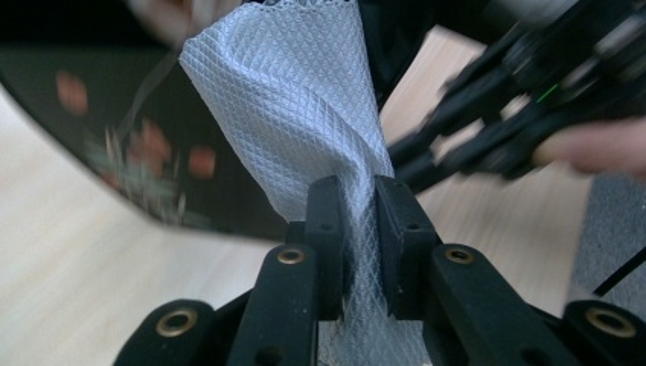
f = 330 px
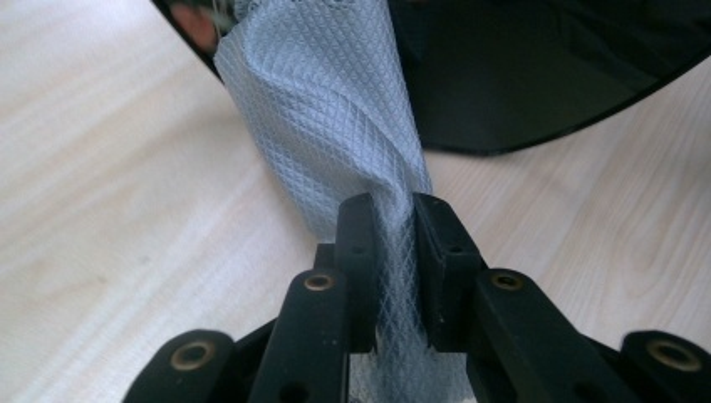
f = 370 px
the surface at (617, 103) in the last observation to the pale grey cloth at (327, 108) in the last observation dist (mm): 113
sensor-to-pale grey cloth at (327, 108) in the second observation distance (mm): 94
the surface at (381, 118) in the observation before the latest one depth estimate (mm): 325
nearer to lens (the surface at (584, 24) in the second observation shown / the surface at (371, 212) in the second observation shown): surface at (371, 212) in the second observation shown
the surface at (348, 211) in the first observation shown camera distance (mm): 95
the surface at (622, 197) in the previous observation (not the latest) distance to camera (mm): 1108
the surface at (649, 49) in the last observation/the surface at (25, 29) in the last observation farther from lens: surface at (25, 29) in the last observation
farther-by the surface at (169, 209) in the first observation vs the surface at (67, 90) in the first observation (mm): 79
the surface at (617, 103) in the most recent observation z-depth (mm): 134
